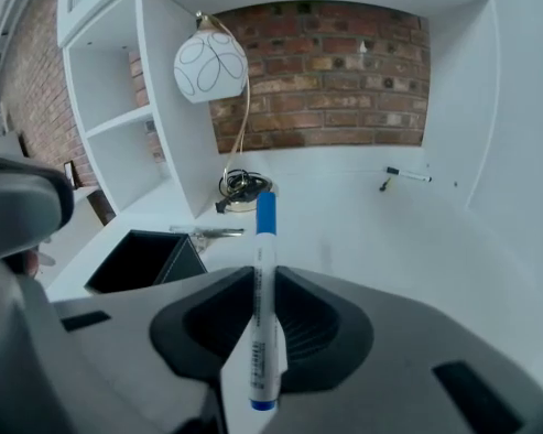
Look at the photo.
[INFO] the blue-capped white marker at 267,242 camera depth: 125 millimeters
[INFO] point 392,289 distance from lens: 203 millimeters
[INFO] straight-line distance point 392,289 to the blue-capped white marker at 267,242: 208 millimeters
[INFO] estimated 3D distance, point 154,239 to point 264,117: 480 millimeters
